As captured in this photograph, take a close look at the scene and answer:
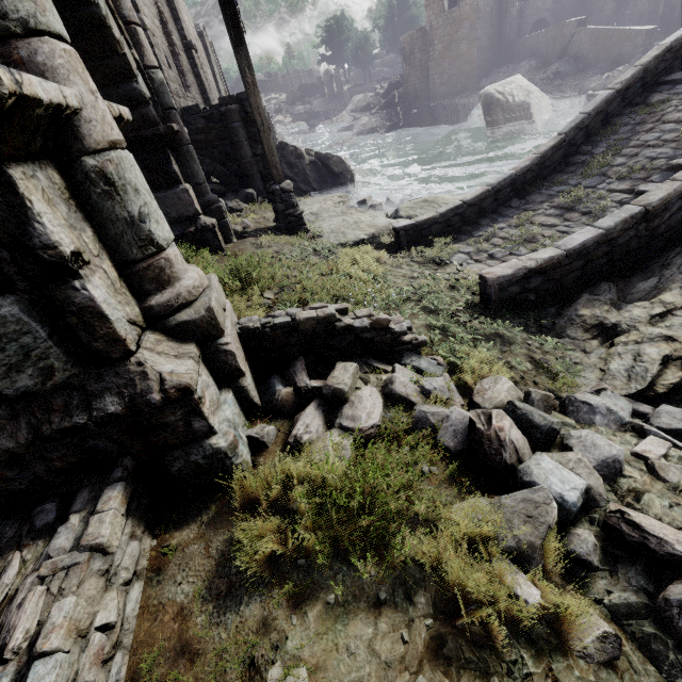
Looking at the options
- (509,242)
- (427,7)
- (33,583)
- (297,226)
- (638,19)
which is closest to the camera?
(33,583)

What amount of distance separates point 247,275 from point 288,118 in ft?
263

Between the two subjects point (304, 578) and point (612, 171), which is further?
point (612, 171)

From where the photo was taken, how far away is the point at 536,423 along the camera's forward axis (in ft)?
10.4

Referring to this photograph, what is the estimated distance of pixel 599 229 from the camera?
18.2 feet

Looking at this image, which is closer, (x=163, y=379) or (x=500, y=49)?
(x=163, y=379)

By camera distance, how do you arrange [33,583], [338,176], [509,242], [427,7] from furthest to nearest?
[427,7]
[338,176]
[509,242]
[33,583]

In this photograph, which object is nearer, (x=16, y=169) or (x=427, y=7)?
(x=16, y=169)

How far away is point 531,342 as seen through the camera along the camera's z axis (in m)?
5.07

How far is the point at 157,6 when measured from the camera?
1342cm

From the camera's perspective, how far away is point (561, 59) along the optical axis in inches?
1153

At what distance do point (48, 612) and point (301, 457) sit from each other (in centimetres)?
177

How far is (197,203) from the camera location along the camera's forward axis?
7.14m

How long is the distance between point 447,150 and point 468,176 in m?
7.61

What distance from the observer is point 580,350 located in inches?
200

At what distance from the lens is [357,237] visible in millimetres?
8961

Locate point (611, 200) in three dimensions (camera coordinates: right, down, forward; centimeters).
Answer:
(555, -288, 700)

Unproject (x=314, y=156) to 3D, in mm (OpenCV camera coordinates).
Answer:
(-1215, -8607, 15875)

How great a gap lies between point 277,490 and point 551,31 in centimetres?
4288

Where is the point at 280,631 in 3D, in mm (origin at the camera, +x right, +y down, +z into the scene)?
(-363, 1751, 2057)

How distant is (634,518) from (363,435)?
200cm

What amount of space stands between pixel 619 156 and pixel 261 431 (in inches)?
384

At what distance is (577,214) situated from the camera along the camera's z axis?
7.27 meters
